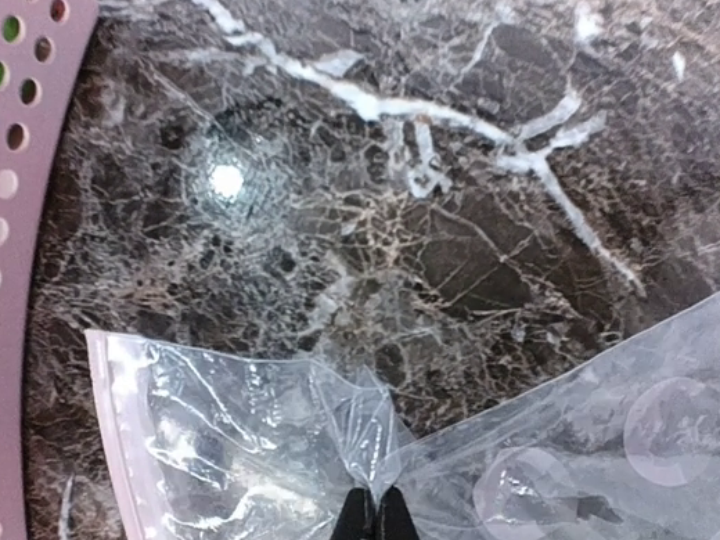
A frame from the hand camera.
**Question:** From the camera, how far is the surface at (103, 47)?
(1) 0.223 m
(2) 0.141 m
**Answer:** 2

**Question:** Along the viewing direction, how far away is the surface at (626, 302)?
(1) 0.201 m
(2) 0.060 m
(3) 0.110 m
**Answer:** 3

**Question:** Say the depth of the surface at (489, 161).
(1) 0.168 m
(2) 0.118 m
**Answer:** 2

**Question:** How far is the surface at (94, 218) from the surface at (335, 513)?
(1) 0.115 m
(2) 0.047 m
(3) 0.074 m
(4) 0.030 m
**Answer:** 1

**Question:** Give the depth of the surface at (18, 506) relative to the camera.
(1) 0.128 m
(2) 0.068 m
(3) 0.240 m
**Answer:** 1

